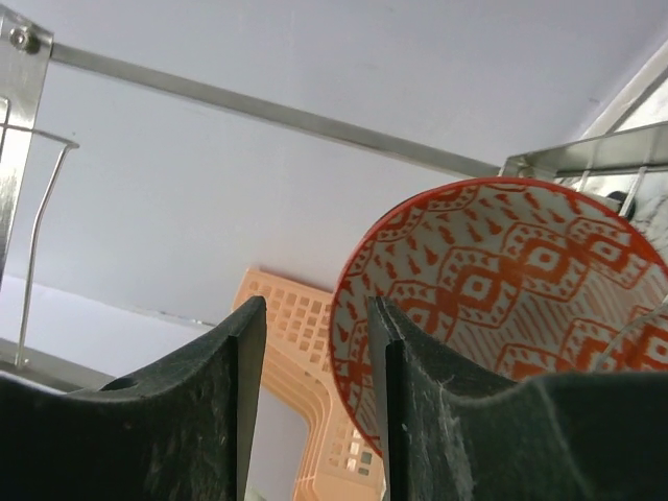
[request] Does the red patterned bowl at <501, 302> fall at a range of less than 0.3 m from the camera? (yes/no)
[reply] Yes
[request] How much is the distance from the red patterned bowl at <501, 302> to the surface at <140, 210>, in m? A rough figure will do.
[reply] It's about 0.57 m.
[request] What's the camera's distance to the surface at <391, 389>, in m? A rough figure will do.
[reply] Depth: 0.09 m.
